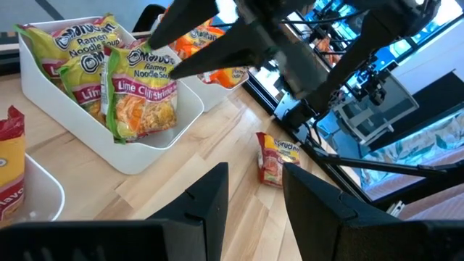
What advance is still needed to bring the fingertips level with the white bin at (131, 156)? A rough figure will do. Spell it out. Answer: sixteen centimetres
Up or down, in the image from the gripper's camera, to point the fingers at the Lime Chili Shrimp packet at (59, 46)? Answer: up
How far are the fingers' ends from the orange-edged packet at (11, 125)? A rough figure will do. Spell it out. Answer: sixteen centimetres
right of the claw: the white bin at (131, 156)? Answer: no
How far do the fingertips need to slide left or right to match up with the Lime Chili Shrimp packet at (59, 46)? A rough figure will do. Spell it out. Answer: left: twenty centimetres
